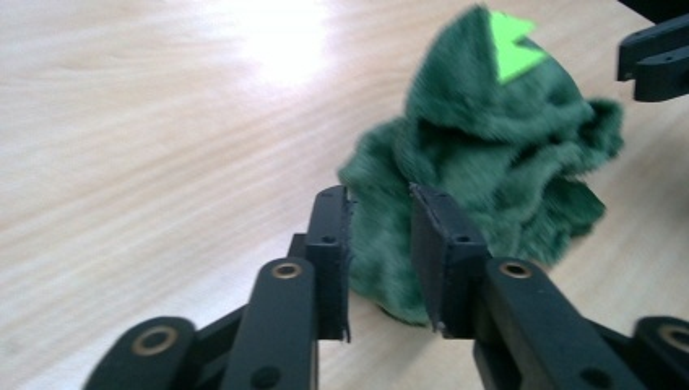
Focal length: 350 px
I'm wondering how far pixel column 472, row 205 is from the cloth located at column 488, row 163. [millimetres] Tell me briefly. Straight line: 21 millimetres.
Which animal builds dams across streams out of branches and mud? The beaver.
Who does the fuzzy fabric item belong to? I can't tell who owns it from the photo.
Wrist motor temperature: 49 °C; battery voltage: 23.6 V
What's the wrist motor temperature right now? The wrist motor temperature is 49 °C.
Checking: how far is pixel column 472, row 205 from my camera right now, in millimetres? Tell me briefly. The camera is 162 millimetres from pixel column 472, row 205.
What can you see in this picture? I can see a fuzzy dark green fabric item with a bright green zigzag piece, black gripper fingers, a light wood-grain surface and part of another black object at the right edge.
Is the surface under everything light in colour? Yes, it is.
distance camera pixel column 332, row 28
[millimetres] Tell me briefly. It's roughly 306 millimetres from the lens.
